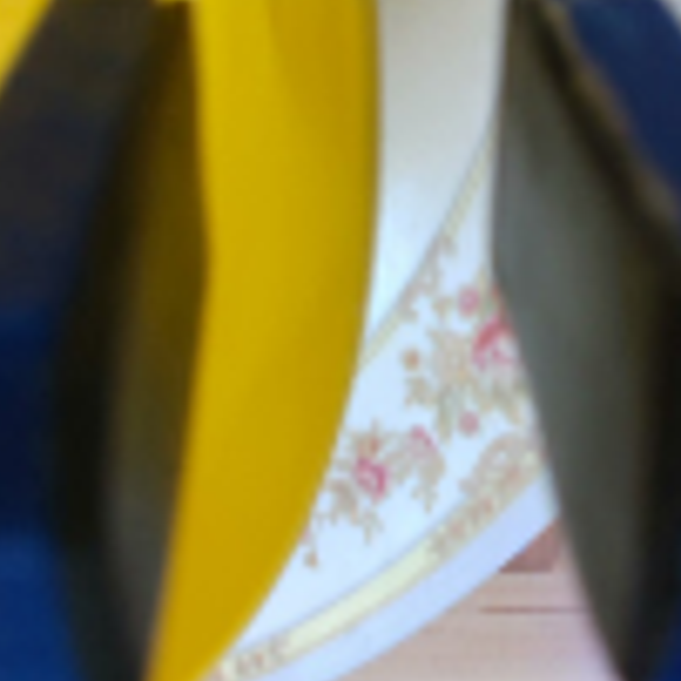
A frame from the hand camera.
Operator: Is the surface at x=428, y=64 at less than 0.3m from the camera? Return a boolean.
Robot: True
Operator: Can you tell how far the surface at x=549, y=637 is from the camera, in meters? Round it.
Robot: 0.21
Operator: Estimate depth: the surface at x=414, y=252. (in meters) Round it.
Robot: 0.14
Operator: distance camera the surface at x=468, y=306
(in meters) Round it.
Robot: 0.14
Operator: The surface at x=482, y=3 is how far from the camera, in meters? Round it.
Robot: 0.12
Operator: closer to camera: the surface at x=407, y=252 or the surface at x=414, y=549?
Robot: surface at x=407, y=252
Operator: How far is the surface at x=407, y=252 away from the surface at x=549, y=637, in meters? Round it.
Robot: 0.11
